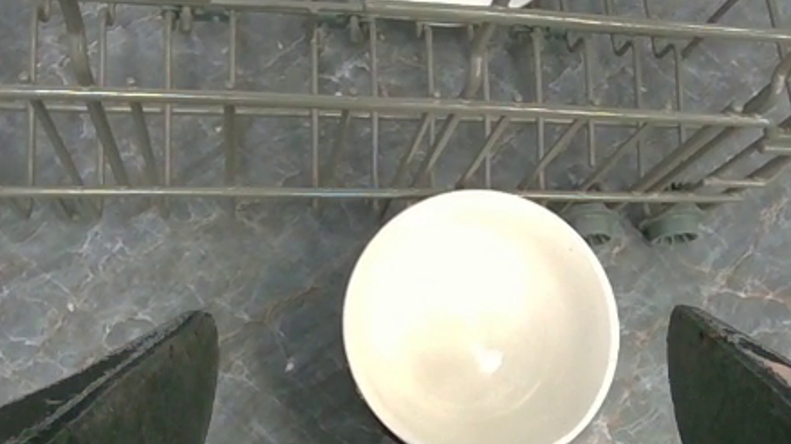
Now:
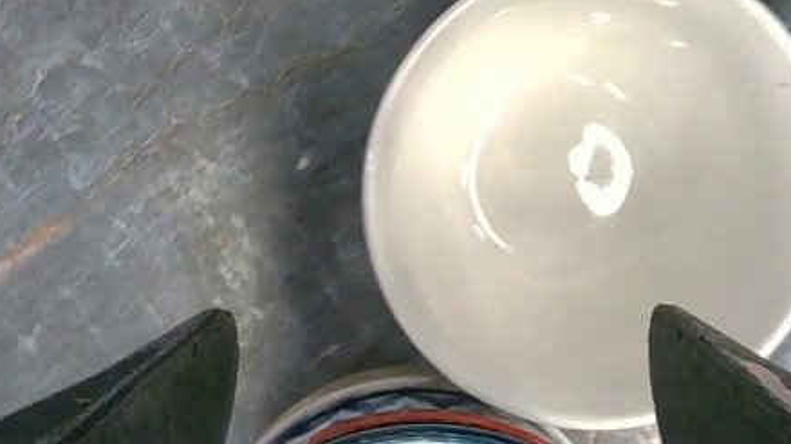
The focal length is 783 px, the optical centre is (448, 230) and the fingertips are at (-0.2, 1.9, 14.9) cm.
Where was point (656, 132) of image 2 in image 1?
[513, 308]
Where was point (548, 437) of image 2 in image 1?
out of view
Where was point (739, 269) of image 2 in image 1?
[573, 393]
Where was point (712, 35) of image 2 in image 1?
[525, 232]
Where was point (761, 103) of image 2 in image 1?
[566, 275]
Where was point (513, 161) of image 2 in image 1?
[430, 336]
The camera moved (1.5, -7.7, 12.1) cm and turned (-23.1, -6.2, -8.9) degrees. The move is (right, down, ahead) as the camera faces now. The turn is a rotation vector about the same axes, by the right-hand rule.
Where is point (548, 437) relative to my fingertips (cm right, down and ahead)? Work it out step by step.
In image 1: out of view, so can't triangulate
Estimated depth ≈ 19.4 cm
Right of the camera = (x − centre x) × depth ÷ focal length = (548 − 448) × 19.4 ÷ 783 = 2.5 cm
Down from the camera = (y − centre y) × depth ÷ focal length = (437 − 230) × 19.4 ÷ 783 = 5.1 cm
Offset = (right, down, depth) − fingertips = (2.5, 5.1, 19.4) − (-0.2, 1.9, 14.9) = (2.7, 3.2, 4.5) cm
Would closing now pinch that exact spot? no
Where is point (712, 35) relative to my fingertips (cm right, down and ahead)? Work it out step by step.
In image 1: (525, 232)
Lens distortion: small
With the camera's turn undone = (525, 232) rotated by (23.1, 6.2, 8.9) degrees = (648, -83)
Shift in y = -83 − 35 = -118 px
Pixels from centre = -83 − 230 = -313 px
Depth = (focal length × move down − pixels from centre × move ahead) ÷ shift = (783 × (-7.7) − (-313) × 12.1) ÷ (-118) = (-6029.1 − (-3787.3)) ÷ (-118) = -2241.8 ÷ (-118) = 19.0 cm
Right of the camera = (x − centre x) × depth ÷ focal length = (712 − 448) × 19.0 ÷ 783 = 6.4 cm
Down from the camera = (y − centre y) × depth ÷ focal length = (35 − 230) × 19.0 ÷ 783 = -4.7 cm
Offset = (right, down, depth) − fingertips = (6.4, -4.7, 19.0) − (-0.2, 1.9, 14.9) = (6.6, -6.6, 4.1) cm
Would closing now pinch that exact spot? no
